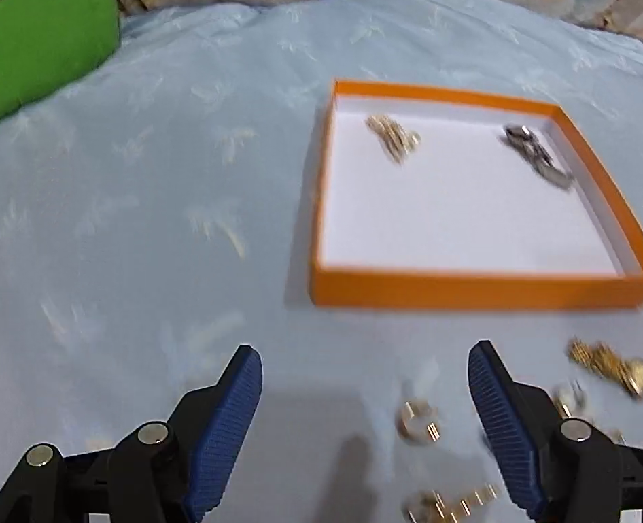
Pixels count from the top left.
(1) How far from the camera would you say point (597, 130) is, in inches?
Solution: The camera is 13.5 in from point (597, 130).
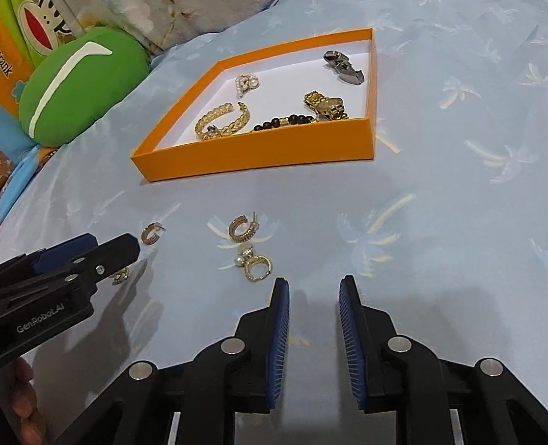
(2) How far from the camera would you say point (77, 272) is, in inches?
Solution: The camera is 5.0 in from point (77, 272).
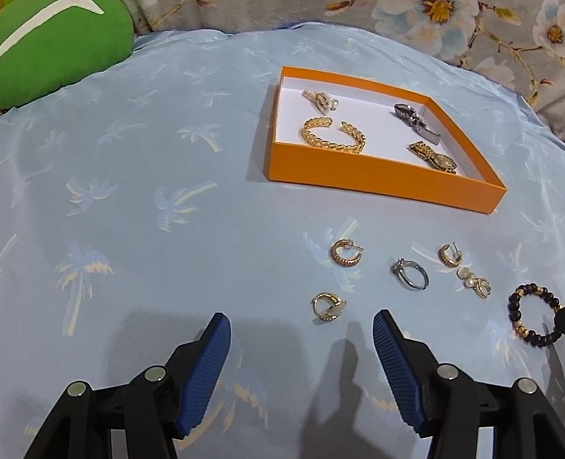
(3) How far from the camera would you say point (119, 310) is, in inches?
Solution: The camera is 5.0 in from point (119, 310).
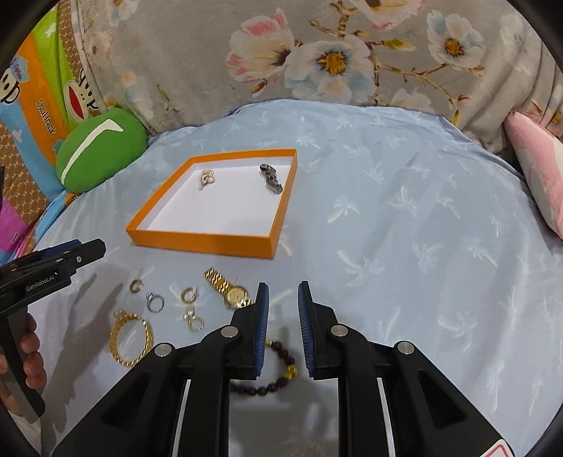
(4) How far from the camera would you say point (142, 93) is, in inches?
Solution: The camera is 18.0 in from point (142, 93).
